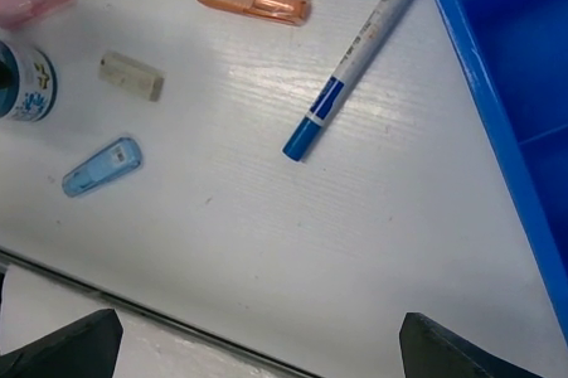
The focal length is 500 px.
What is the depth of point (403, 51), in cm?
32.8
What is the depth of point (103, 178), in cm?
41.9
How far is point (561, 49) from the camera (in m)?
0.295
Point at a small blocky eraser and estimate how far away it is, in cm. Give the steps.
Location: (121, 71)
Opposite edges: (124, 90), (137, 62)
Size in the image = √((137 − 124)² + (90 − 62)²) = 31 px
Actual size ≈ 2.4 cm
Distance from the camera = focal length × actual size ÷ size in the image = 500 × 2.4 ÷ 31 = 38.7 cm
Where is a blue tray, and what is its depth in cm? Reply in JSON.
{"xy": [561, 42], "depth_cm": 29.4}
